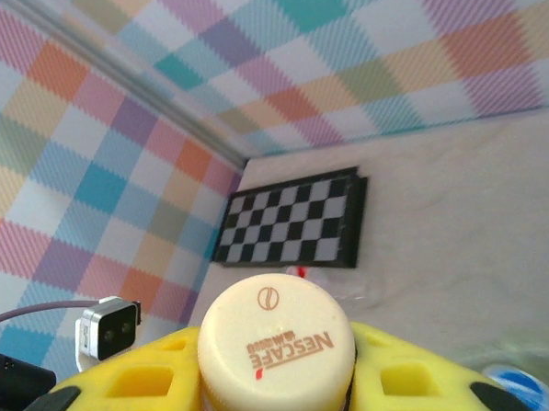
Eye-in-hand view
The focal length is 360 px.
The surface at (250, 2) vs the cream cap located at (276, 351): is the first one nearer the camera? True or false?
False.
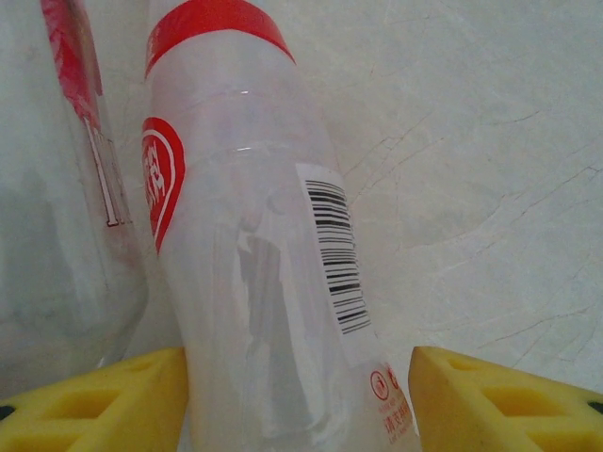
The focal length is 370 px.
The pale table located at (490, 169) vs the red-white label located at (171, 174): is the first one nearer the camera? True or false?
False.
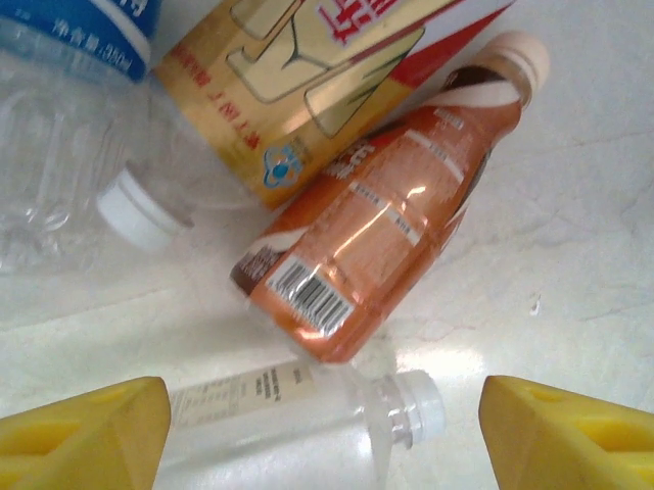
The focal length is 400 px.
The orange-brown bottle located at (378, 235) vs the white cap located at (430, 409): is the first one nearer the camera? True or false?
True.
